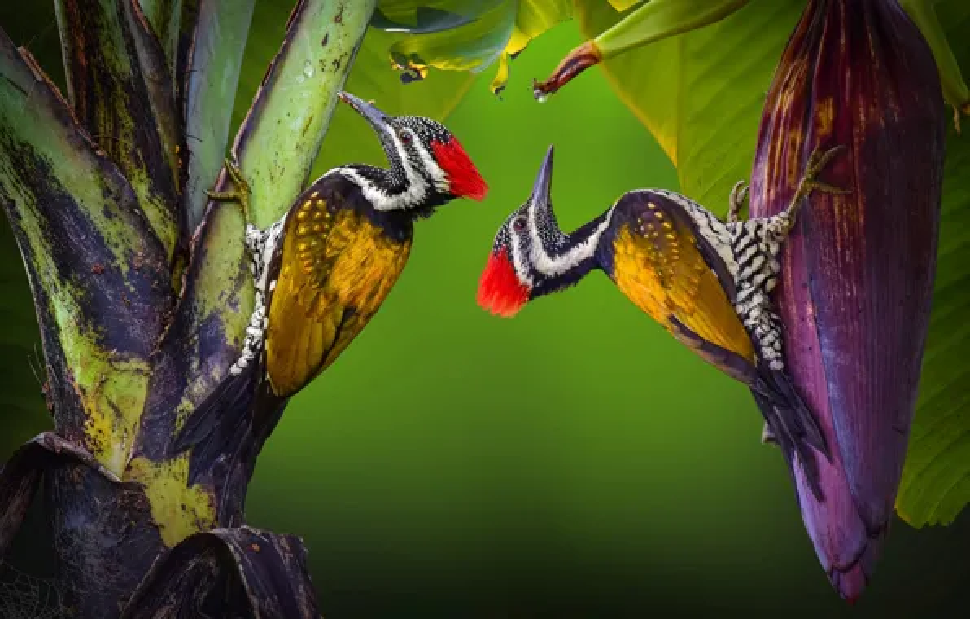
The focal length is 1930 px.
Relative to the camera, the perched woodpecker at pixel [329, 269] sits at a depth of 122 centimetres.
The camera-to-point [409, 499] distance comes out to 142 centimetres.
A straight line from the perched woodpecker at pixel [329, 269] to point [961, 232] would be 42 centimetres long.
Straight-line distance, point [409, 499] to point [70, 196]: 38 centimetres.
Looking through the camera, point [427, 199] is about 122 centimetres away.
